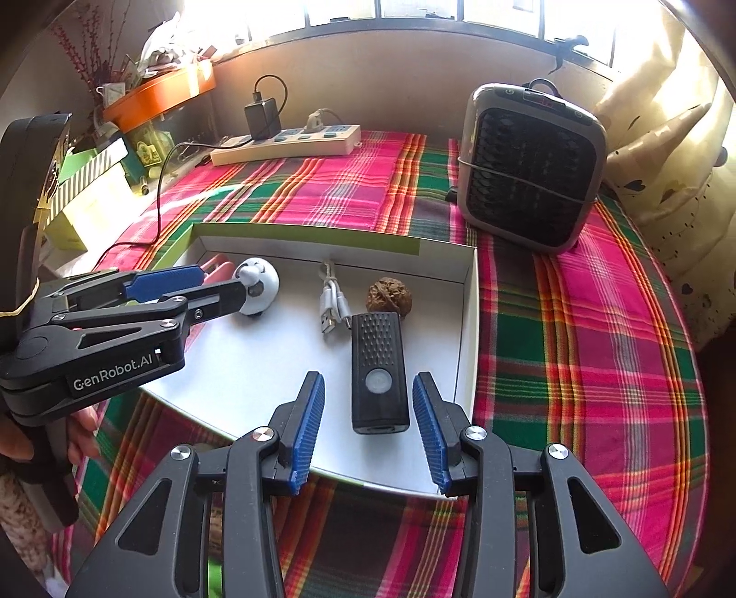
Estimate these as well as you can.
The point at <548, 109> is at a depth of 13 centimetres.
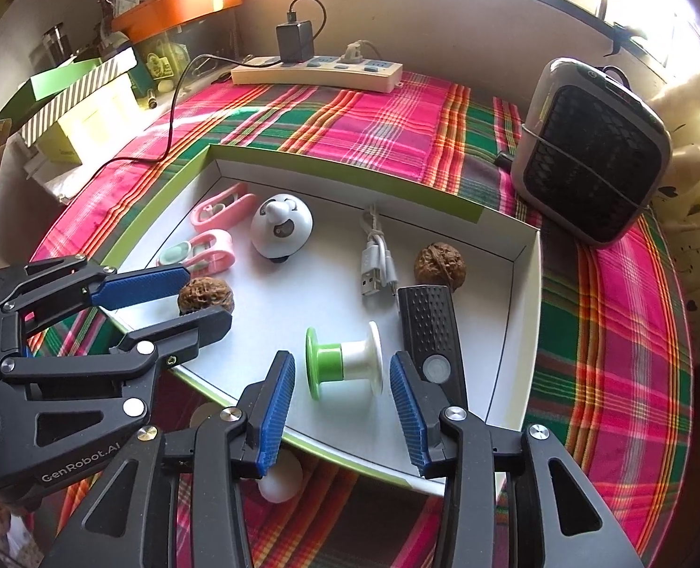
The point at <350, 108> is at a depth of 28 centimetres.
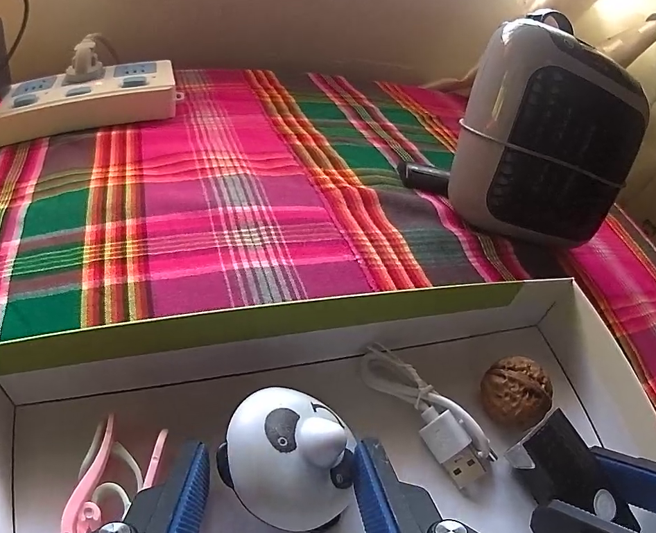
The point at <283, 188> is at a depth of 24 centimetres.
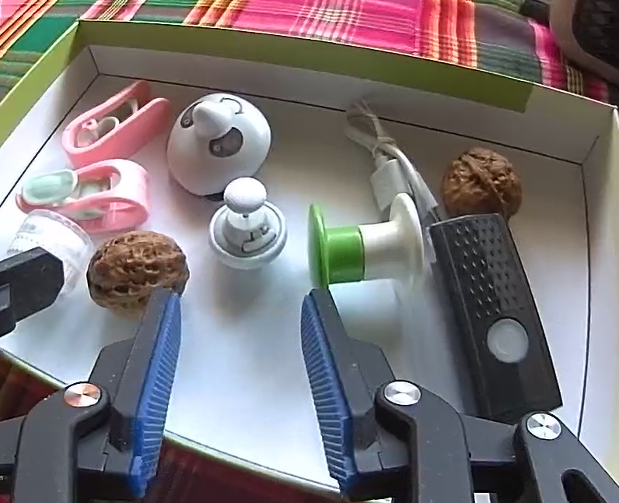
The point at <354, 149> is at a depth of 19 centimetres.
